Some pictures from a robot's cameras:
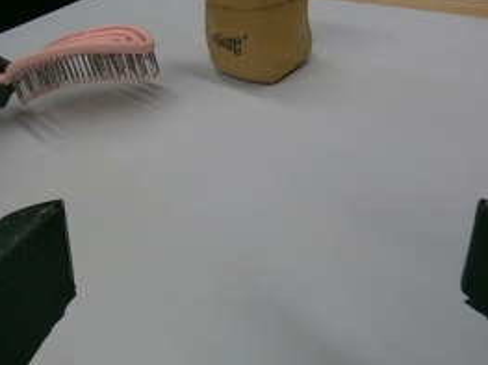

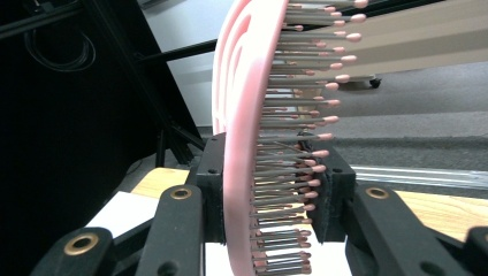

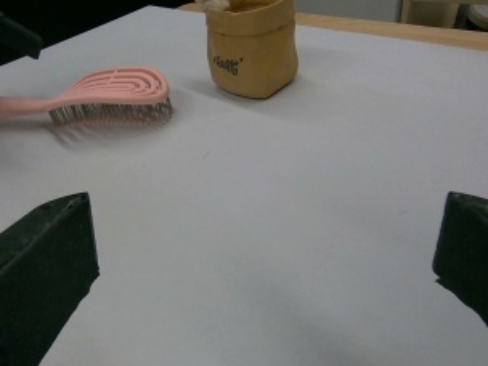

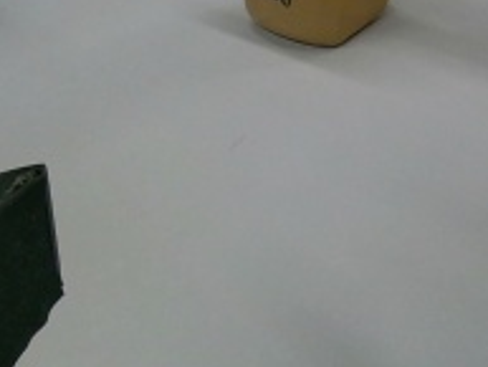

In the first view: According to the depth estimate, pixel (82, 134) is 0.302 m from the camera.
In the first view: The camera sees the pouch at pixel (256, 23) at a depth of 0.279 m.
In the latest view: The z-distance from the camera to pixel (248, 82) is 0.282 m.
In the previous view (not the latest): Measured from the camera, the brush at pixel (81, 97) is 0.303 m away.
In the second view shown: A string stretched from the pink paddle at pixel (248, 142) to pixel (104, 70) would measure 1.483 m.
